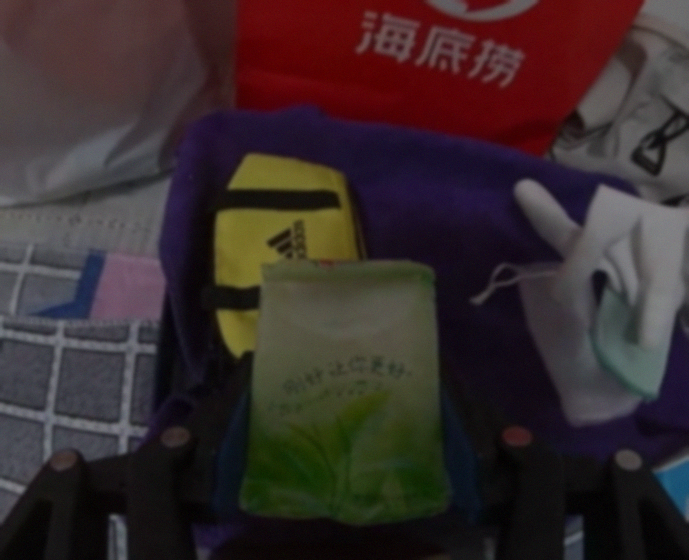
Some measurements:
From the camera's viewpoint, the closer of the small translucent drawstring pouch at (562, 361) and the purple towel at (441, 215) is the small translucent drawstring pouch.
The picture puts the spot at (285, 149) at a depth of 0.202 m.
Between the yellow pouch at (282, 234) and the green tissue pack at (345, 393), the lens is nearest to the green tissue pack.
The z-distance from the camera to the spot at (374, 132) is 0.213 m.
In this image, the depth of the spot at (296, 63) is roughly 0.193 m.
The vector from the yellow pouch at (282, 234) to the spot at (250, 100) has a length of 0.103 m.
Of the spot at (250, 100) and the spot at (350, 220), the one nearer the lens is the spot at (350, 220).
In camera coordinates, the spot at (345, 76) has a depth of 0.200 m.
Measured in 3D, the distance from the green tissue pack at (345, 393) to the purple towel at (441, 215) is 0.162 m.
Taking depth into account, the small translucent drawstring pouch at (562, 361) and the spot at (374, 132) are 0.168 m apart.
